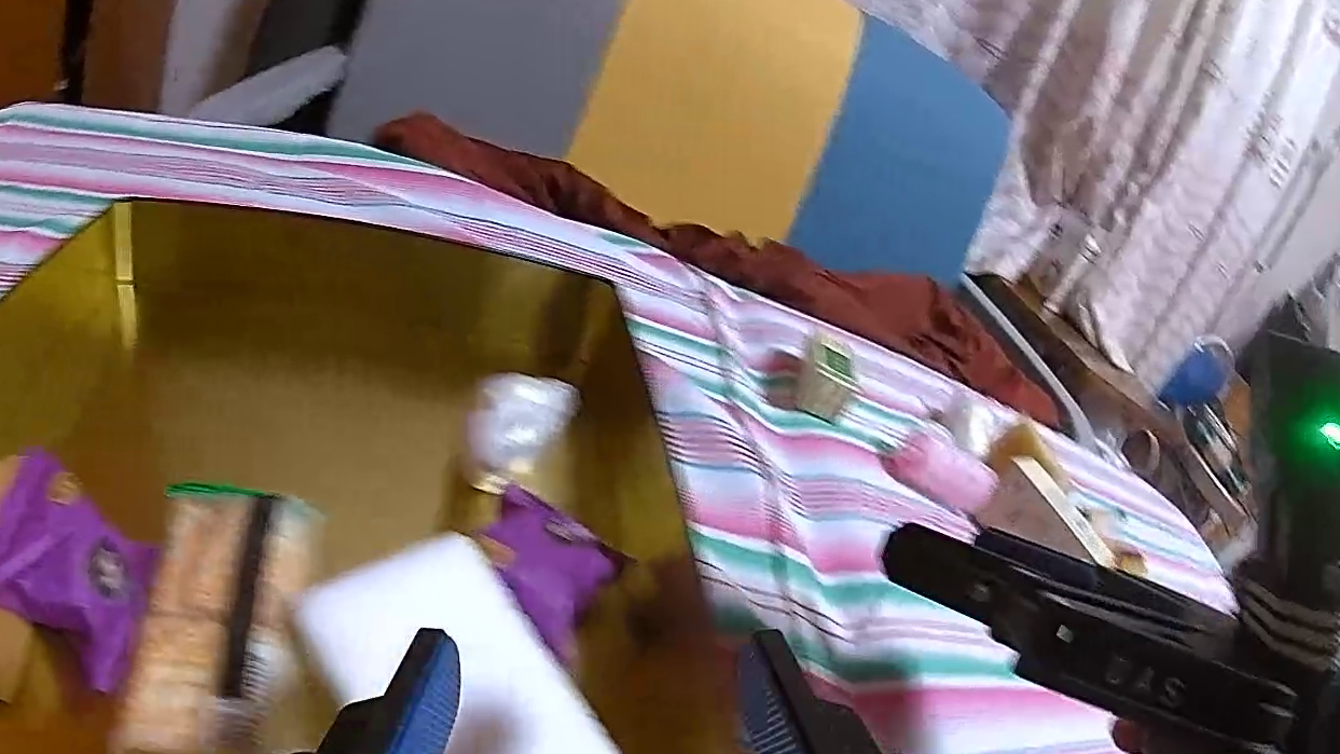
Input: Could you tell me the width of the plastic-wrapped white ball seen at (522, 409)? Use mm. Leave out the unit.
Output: 34
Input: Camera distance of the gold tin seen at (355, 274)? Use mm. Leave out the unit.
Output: 308
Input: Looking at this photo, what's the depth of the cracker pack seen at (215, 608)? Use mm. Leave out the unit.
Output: 157
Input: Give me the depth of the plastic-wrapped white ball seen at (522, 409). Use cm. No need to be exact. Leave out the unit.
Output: 25
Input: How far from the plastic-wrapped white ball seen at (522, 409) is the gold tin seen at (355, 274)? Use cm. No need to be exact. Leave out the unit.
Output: 13
